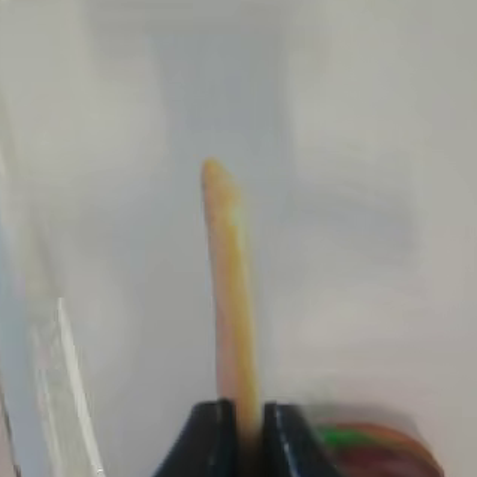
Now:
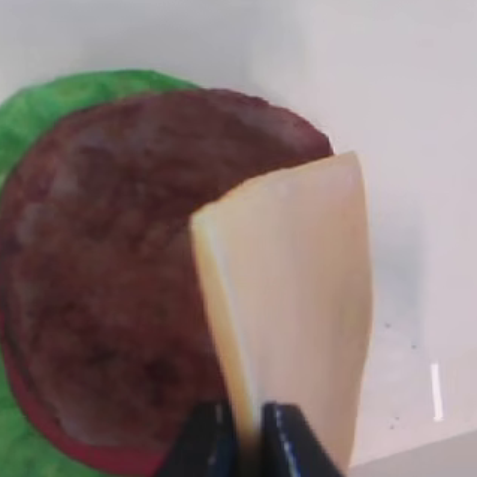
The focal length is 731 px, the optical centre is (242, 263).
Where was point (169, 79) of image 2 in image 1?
[344, 434]
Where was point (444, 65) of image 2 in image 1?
out of view
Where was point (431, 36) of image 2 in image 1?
out of view
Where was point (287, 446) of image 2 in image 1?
on the gripper
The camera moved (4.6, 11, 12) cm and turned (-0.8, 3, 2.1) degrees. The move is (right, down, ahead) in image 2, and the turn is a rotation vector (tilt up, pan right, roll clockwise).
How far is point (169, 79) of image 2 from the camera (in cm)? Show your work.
In image 1: (344, 434)
Lens distortion: small
Without the rotation = (344, 434) rotated by (0.8, -3, -2.1) degrees = (311, 419)
Shift in y = 419 - 79 = 340 px
Pixels from centre = 419 - 263 = 156 px
Depth = (focal length * move down - pixels from centre * move ahead) / shift = (731 * 11 - 156 * 12) / 340 = (8041 - 1872) / 340 = 6169 / 340 = 18.1 cm
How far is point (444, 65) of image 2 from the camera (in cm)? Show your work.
In image 1: out of view, so can't triangulate
Estimated depth ~ 22.3 cm
